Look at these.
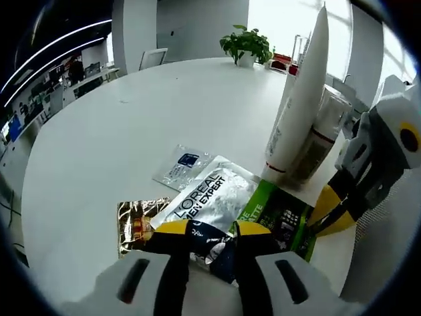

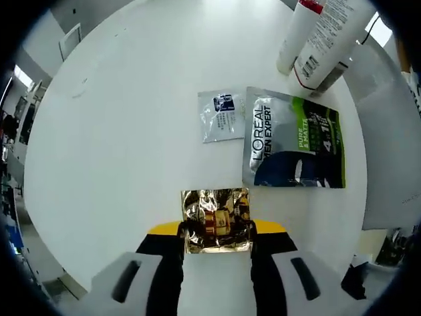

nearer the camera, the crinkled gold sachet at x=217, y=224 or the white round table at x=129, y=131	The crinkled gold sachet
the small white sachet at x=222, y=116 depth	15.1 cm
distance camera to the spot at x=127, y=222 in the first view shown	11.8 cm
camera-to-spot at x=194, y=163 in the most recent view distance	14.3 cm
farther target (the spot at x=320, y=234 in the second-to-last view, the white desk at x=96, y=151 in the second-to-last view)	The white desk at x=96, y=151 in the second-to-last view
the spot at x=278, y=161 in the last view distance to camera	13.6 cm
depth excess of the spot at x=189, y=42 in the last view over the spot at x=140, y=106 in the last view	2.5 cm
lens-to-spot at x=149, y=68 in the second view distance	17.6 cm
